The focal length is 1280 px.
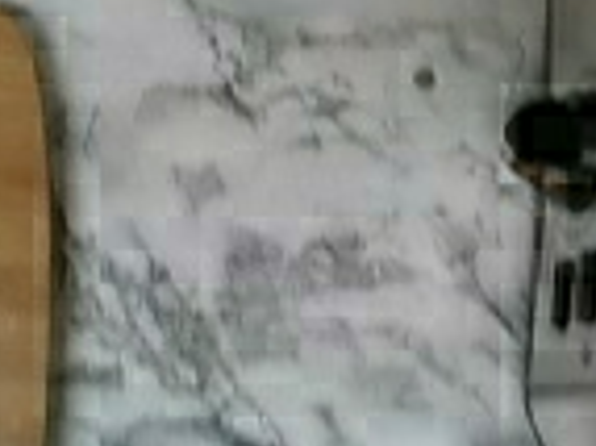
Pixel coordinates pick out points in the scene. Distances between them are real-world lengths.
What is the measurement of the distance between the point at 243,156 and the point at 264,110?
0.042 ft

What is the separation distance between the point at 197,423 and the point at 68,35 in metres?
0.098

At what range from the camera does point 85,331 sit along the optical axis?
12.26 inches

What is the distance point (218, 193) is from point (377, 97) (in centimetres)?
4.7

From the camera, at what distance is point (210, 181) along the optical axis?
321 millimetres

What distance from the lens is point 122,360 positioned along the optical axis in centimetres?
31.2

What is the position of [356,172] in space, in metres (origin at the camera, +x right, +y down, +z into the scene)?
(0.015, -0.013, 0.327)

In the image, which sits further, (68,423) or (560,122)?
(68,423)

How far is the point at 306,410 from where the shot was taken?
12.46 inches

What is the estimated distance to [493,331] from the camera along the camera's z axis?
1.071ft

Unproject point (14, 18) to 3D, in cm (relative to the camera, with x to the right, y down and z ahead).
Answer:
(-6.4, -4.7, 30.1)

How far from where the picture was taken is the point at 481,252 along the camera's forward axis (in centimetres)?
32.9

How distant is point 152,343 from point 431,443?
2.82 inches

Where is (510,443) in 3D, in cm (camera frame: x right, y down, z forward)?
(5.3, 5.5, 32.3)

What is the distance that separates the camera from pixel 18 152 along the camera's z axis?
11.67 inches

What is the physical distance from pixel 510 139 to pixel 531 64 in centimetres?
7.3

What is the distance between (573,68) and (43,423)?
14.4cm

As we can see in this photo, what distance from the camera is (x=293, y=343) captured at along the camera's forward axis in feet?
1.045

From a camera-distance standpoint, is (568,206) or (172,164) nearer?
(568,206)

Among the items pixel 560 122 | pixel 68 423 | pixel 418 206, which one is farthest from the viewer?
pixel 418 206

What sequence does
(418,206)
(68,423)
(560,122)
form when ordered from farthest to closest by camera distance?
(418,206), (68,423), (560,122)

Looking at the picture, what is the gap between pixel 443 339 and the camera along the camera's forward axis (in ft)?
1.063
